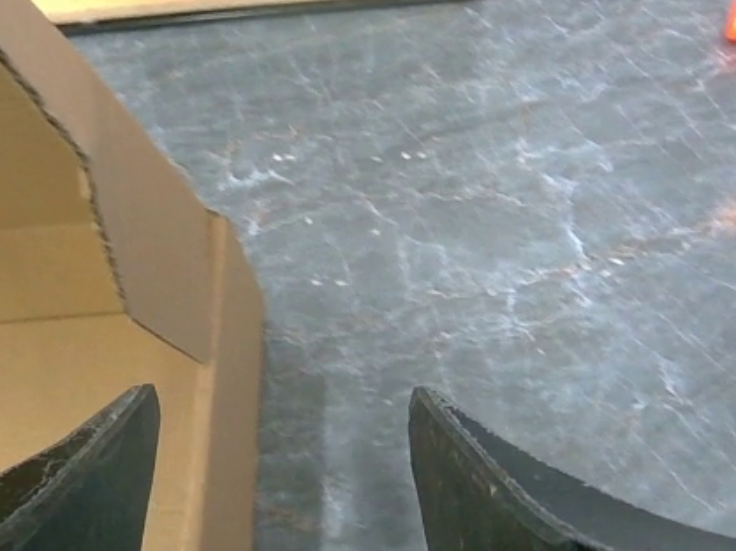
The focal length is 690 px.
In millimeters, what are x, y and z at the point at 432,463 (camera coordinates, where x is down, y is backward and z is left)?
(34, -125, -11)

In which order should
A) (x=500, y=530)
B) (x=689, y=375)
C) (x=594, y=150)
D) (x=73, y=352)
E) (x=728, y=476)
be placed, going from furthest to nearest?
(x=594, y=150), (x=73, y=352), (x=689, y=375), (x=728, y=476), (x=500, y=530)

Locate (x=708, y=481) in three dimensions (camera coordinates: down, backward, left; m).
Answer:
(0.068, -0.233, -0.111)

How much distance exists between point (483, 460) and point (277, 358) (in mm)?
177

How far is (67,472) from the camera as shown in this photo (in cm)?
9.1

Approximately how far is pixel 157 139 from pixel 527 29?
195 mm

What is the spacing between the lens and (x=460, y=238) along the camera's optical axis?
0.966ft

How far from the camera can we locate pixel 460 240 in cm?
29.4

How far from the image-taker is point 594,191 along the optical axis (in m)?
0.302

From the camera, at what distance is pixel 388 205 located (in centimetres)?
30.8

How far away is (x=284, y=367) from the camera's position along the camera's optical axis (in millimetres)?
268

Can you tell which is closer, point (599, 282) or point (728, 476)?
point (728, 476)

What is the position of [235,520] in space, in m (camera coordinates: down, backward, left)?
(0.077, -0.210, 0.042)

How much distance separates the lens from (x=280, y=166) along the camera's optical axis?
326mm

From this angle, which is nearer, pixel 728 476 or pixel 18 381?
pixel 728 476

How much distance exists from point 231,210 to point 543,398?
0.158 metres

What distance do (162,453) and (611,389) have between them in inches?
6.48

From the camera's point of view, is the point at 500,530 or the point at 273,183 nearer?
the point at 500,530

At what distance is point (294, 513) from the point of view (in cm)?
23.6

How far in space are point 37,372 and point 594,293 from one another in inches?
8.94

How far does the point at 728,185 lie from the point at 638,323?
78 millimetres

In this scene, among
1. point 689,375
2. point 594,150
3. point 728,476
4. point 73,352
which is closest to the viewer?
point 728,476

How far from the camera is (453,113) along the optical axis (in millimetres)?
335
